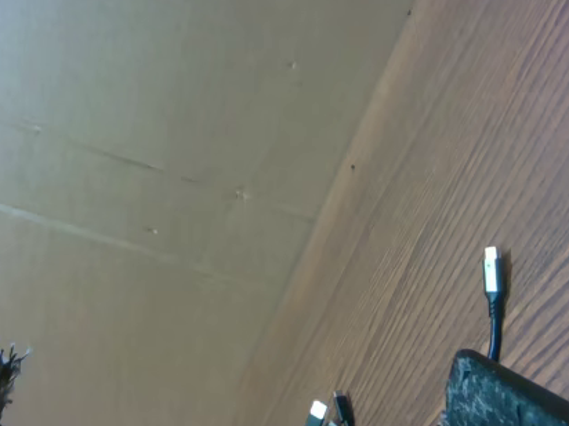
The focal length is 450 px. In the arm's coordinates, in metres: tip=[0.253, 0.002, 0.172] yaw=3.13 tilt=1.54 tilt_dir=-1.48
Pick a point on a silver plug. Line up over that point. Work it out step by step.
Silver plug: pixel (490, 270)
Where the gripper would land: right of the image
Error right in the image: about -0.043 m
Error up in the image: about 0.155 m
Image right, in the arm's axes = (cos(yaw), sin(yaw)) = (cos(3.13), sin(3.13)) = (-1.000, 0.012)
Image up, in the arm's axes = (-sin(yaw), cos(yaw)) = (-0.012, -1.000)
Move = error right * image right + error up * image up = -0.043 * (-1.000, 0.012) + 0.155 * (-0.012, -1.000) = (0.041, -0.156) m
Target = tip + move = (0.253, 0.002) + (0.041, -0.156) = (0.294, -0.154) m
Length of the move = sqrt(0.041^2 + (-0.156)^2) = 0.161 m
Lined up already (within 0.02 m)? 0.161 >= 0.02, so no
